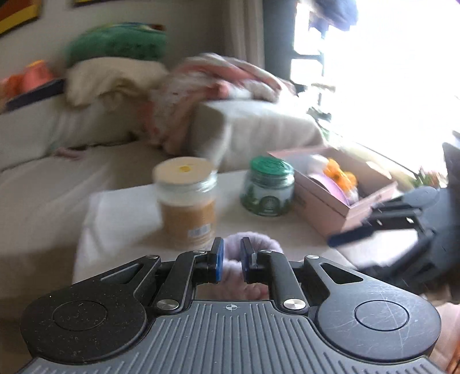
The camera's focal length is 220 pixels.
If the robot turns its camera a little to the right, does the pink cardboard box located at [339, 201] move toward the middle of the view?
Yes.
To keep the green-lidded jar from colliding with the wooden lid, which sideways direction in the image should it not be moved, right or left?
Left.
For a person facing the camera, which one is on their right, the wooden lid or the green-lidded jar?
The wooden lid.
